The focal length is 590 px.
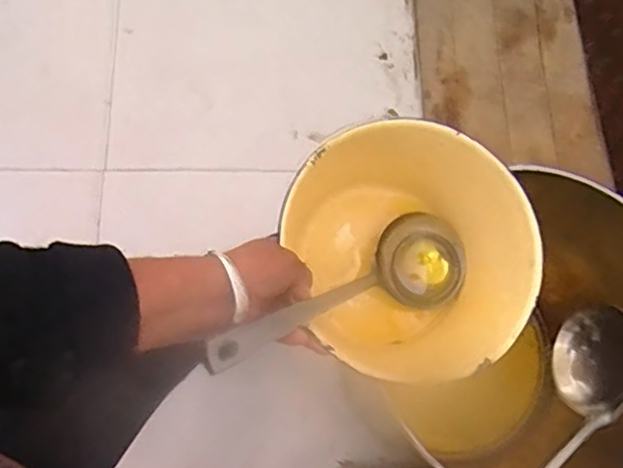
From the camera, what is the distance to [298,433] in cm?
93.5

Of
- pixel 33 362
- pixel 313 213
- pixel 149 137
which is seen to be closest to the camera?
pixel 33 362

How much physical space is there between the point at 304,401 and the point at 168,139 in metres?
0.504

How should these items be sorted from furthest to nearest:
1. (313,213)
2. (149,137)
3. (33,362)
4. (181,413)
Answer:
1. (149,137)
2. (181,413)
3. (313,213)
4. (33,362)

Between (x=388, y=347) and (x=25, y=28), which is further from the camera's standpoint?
(x=25, y=28)

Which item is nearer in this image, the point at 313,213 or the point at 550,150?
the point at 313,213

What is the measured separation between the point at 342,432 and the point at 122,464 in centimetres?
33.9

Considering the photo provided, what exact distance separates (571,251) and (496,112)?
0.407 metres

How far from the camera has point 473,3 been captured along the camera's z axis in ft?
3.628

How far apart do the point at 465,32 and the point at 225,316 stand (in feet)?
2.892

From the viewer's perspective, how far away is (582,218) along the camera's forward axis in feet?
2.253

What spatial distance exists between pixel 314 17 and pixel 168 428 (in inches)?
30.19

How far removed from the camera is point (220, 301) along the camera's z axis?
1.275 ft

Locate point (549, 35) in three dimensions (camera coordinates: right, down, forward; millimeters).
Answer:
(440, -368, 1102)

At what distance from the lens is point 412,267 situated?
22.60 inches

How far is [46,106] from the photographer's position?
3.330ft

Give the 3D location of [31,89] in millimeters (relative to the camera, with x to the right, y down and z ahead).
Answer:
(-492, -253, 1017)

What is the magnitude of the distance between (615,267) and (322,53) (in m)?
0.634

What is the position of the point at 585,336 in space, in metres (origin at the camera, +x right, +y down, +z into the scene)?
(0.272, 0.102, 0.596)

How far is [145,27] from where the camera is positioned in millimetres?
1070

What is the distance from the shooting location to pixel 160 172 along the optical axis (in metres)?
1.023

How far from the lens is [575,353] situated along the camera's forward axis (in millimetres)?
600
